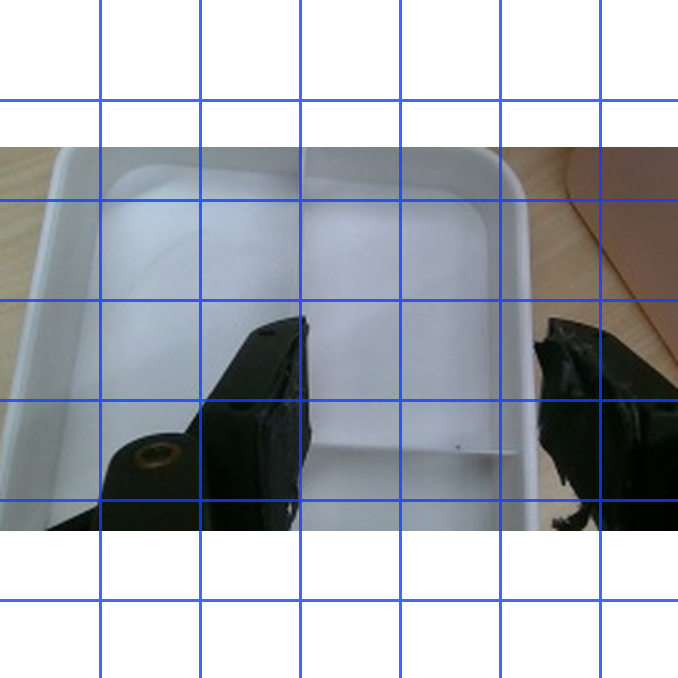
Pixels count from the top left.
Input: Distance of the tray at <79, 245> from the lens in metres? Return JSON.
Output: {"result_m": 0.194}
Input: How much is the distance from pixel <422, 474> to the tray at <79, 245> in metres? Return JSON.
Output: {"result_m": 0.143}
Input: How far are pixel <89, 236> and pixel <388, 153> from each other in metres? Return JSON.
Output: {"result_m": 0.112}
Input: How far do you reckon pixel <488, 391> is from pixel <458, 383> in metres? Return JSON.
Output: {"result_m": 0.012}
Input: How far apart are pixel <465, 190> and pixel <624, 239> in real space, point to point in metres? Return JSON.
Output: {"result_m": 0.063}
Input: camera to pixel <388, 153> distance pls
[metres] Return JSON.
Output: {"result_m": 0.201}
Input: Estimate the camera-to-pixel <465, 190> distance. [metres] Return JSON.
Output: {"result_m": 0.214}
